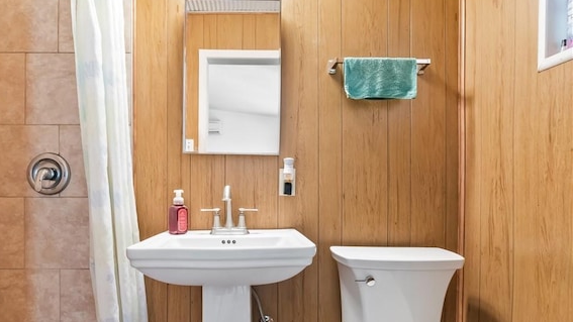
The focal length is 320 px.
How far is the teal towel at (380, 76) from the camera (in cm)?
137.5
